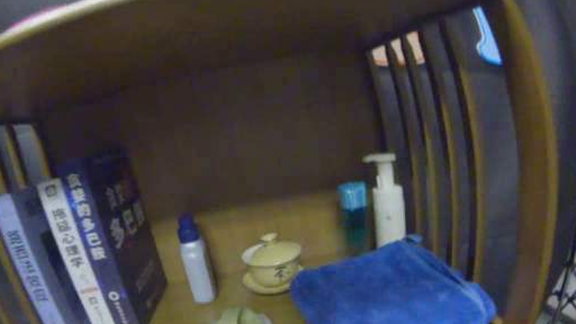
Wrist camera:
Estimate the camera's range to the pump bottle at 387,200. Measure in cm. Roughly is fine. approx. 50 cm
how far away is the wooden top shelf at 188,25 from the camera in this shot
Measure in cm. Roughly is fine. approx. 30 cm
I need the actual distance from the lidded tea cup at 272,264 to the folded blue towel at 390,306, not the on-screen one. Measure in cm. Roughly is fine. approx. 18 cm
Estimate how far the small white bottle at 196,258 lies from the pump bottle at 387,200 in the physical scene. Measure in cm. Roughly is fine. approx. 28 cm
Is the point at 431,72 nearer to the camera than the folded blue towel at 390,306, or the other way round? the folded blue towel at 390,306
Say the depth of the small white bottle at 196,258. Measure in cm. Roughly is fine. approx. 46 cm
